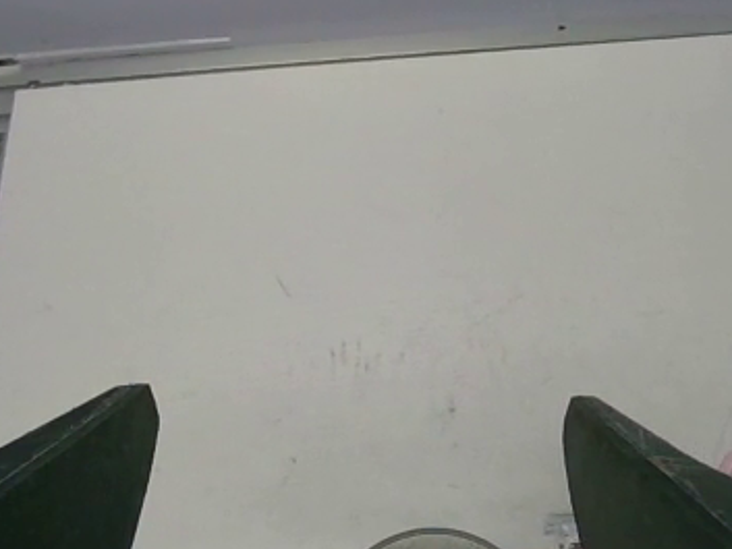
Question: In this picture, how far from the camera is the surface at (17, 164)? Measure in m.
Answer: Depth: 0.580 m.

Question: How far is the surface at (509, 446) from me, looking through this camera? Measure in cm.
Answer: Maybe 45.8 cm.

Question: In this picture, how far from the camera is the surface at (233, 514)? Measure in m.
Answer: About 0.444 m.

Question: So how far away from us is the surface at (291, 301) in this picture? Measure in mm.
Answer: 513 mm, roughly.

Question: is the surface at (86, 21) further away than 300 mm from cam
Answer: yep

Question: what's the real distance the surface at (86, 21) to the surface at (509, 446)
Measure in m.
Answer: 0.447 m

